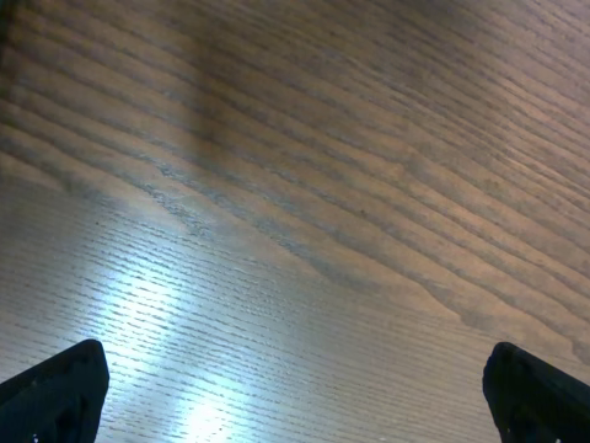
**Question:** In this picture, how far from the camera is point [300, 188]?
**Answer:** 202 mm

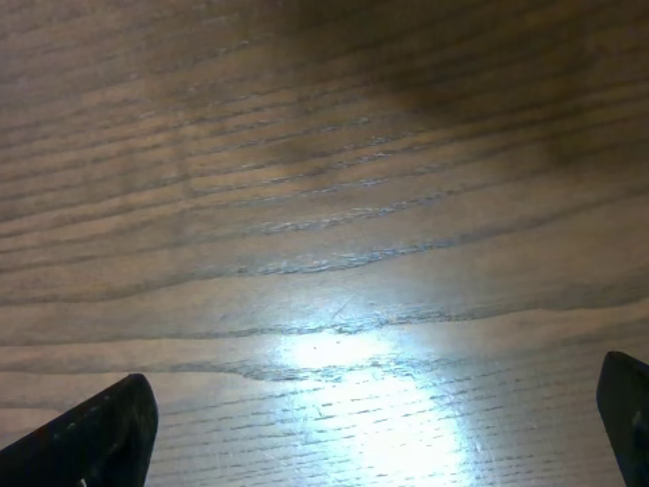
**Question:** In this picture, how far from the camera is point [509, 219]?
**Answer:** 151 mm

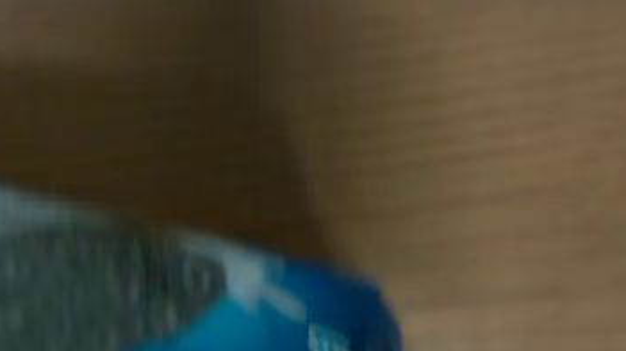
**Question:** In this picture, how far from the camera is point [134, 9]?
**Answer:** 179 mm

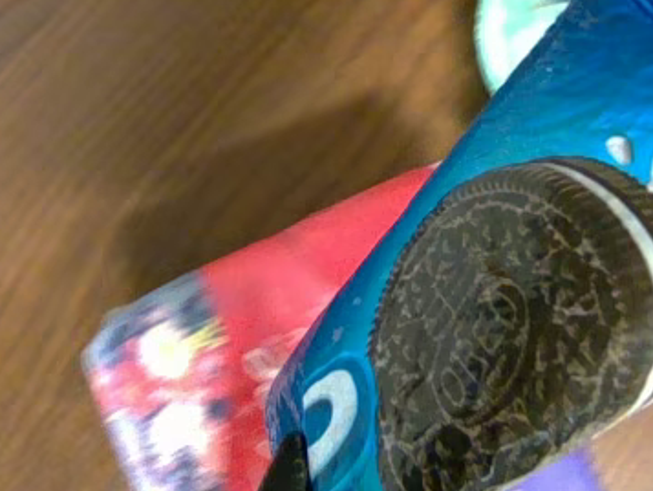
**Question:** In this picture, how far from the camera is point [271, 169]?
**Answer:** 219 mm

